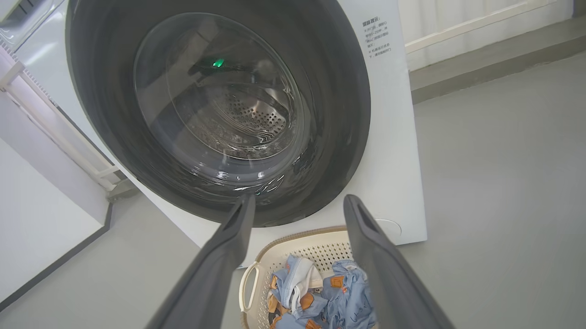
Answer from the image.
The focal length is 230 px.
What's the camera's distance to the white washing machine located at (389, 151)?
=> 394 millimetres
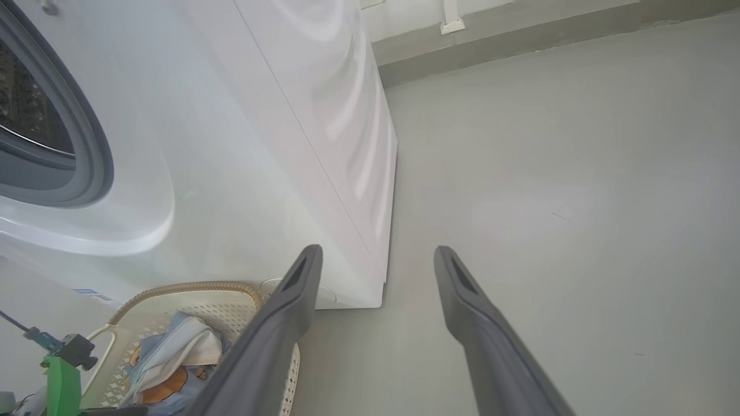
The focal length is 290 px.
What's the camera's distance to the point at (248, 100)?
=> 192 millimetres
